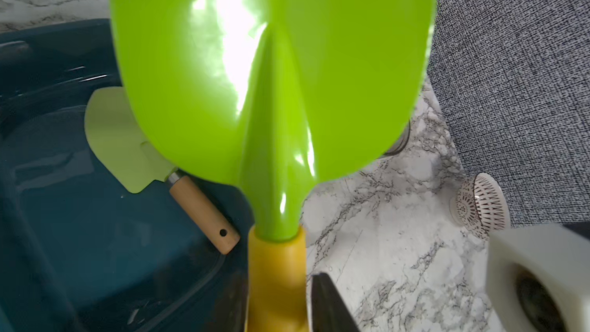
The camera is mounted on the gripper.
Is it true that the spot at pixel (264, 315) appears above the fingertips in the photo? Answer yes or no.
No.
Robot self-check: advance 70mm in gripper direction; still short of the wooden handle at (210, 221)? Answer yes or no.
Yes.
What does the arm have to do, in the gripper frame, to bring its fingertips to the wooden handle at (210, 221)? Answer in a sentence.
In the gripper's own frame, the offset from the fingertips to the wooden handle at (210, 221) is 5.9cm to the left, 8.6cm down and 12.0cm forward.
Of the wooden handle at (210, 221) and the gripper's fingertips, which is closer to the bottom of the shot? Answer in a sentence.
The gripper's fingertips are closer to the bottom edge than the wooden handle at (210, 221).
